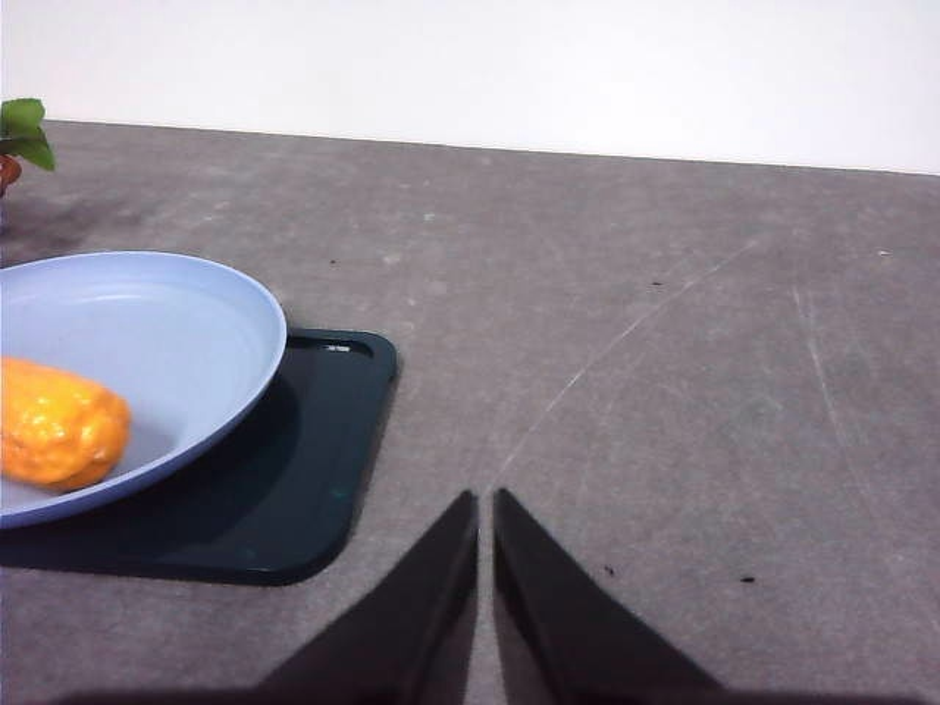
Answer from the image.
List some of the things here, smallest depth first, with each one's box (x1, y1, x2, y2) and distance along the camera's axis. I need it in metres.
1. orange food item: [0, 357, 131, 491]; 0.241 m
2. black tray: [0, 329, 397, 585]; 0.273 m
3. light blue plate: [0, 253, 286, 529]; 0.356 m
4. green leafy plant: [0, 98, 56, 170]; 0.412 m

